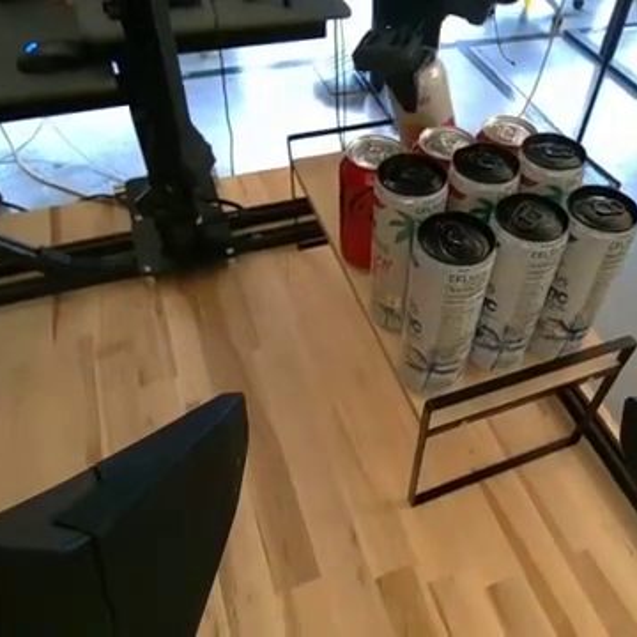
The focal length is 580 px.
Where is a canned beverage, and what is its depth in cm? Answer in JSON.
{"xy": [452, 250], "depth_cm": 38.5}
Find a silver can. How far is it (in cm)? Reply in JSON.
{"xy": [483, 170], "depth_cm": 45.1}
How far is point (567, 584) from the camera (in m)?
0.534
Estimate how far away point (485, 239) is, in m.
0.394
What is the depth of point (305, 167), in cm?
69.8
